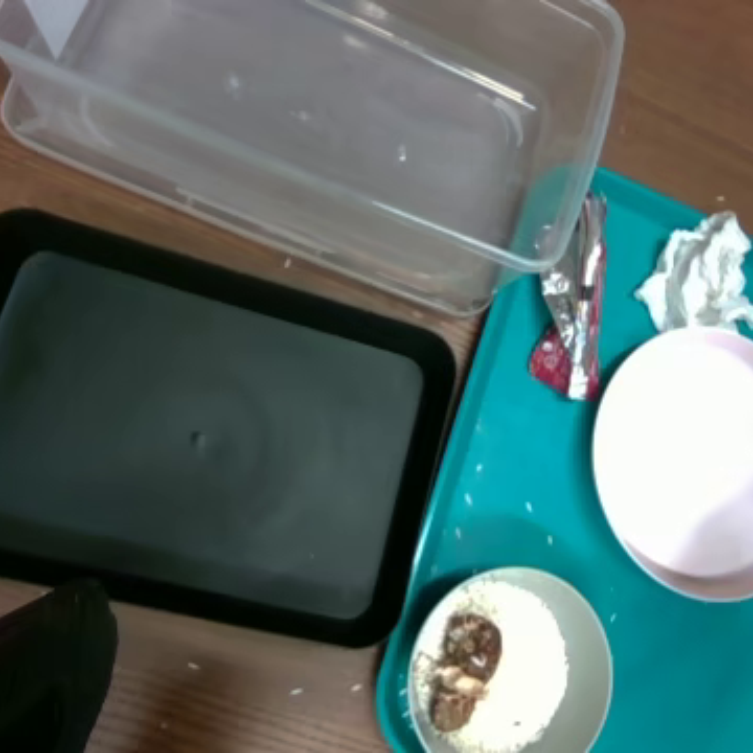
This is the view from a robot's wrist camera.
**how far do the fingers have to go forward to get to the small white bowl at x=580, y=714
Measure in cm.**
The gripper's remaining advance to be level with the small white bowl at x=580, y=714 is 19.8 centimeters.

**Is the small white bowl at x=580, y=714 to the gripper's left or to its right?**
To line up with the small white bowl at x=580, y=714, the gripper must shift right.

**Say whether I should move up or down, in my camera's view, to point at the small white bowl at x=580, y=714.**
In this camera frame, the fingers aim at the small white bowl at x=580, y=714 once they move down.

